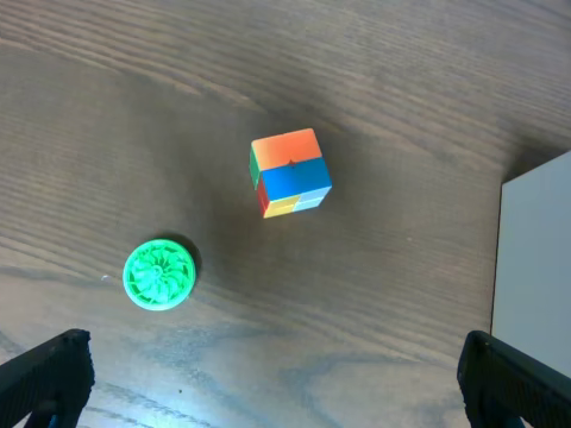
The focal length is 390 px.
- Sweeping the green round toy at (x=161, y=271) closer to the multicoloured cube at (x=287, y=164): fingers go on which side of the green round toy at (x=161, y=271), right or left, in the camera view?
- left
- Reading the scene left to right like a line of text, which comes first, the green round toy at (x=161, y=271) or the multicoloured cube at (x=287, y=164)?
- the green round toy
